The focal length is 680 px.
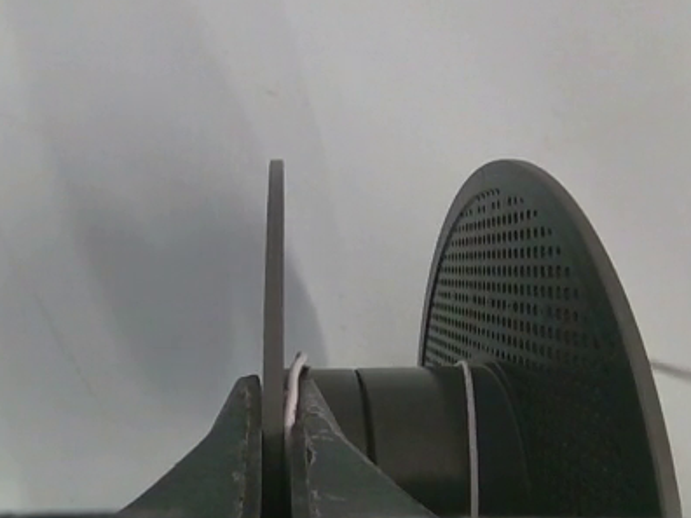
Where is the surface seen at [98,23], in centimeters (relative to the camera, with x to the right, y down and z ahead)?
(-12.5, -11.9, 34.5)

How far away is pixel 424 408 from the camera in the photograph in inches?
6.96

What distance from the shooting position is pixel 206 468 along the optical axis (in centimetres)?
9.2

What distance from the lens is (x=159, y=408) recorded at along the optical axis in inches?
12.87

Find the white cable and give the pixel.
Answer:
(294,384)

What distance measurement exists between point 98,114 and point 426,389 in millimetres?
239

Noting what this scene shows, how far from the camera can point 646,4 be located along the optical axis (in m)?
0.44

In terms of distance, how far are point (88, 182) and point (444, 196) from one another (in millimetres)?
189

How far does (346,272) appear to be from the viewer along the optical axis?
36.3 centimetres

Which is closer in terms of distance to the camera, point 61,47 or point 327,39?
point 61,47

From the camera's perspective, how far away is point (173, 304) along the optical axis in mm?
336

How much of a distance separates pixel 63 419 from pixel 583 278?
0.26 metres

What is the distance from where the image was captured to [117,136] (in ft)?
1.11

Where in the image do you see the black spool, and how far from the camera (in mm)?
(423, 429), 172 mm

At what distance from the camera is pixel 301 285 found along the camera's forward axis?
1.166ft

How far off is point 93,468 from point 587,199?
1.012ft

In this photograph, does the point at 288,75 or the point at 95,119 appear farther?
the point at 288,75

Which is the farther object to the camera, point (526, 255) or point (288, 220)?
point (288, 220)

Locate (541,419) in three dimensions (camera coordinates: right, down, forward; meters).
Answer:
(0.046, 0.038, 0.161)
